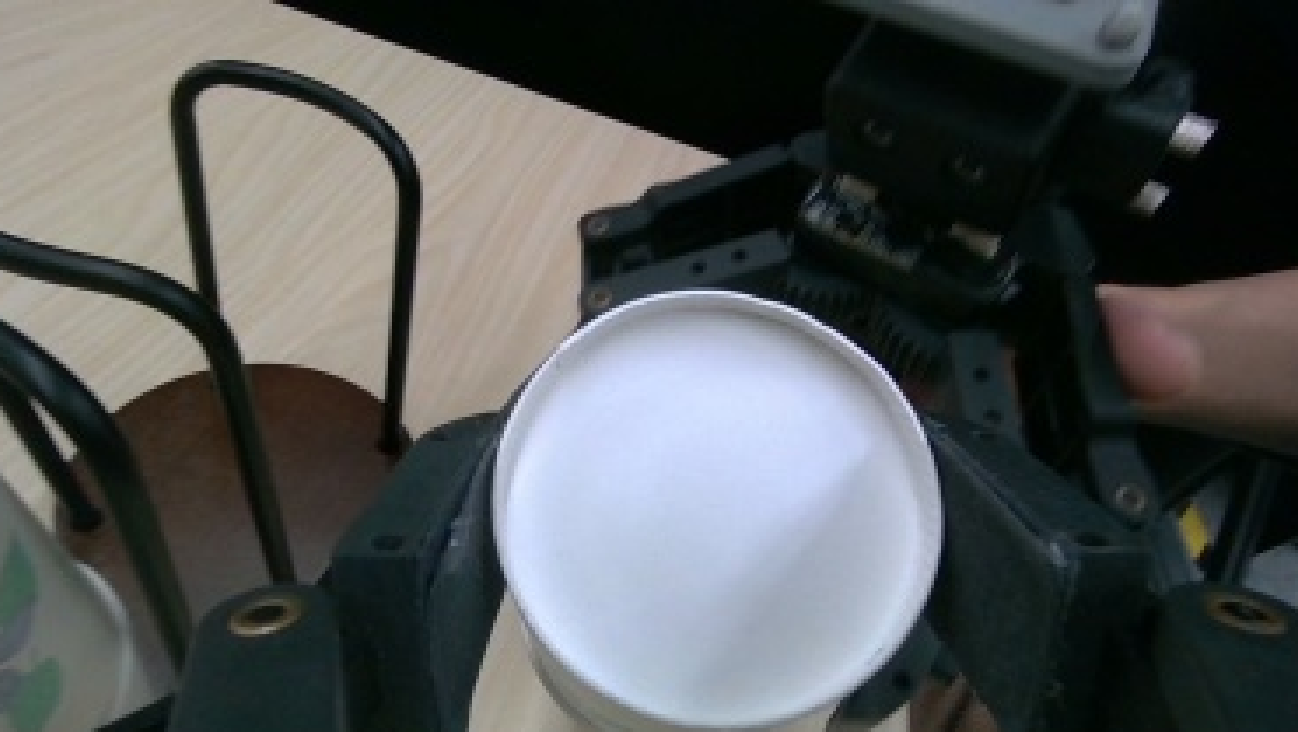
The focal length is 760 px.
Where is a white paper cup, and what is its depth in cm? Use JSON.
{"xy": [718, 509], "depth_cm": 8.5}
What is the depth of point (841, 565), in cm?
8.4
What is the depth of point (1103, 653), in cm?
6.9
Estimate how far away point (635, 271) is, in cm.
17.4
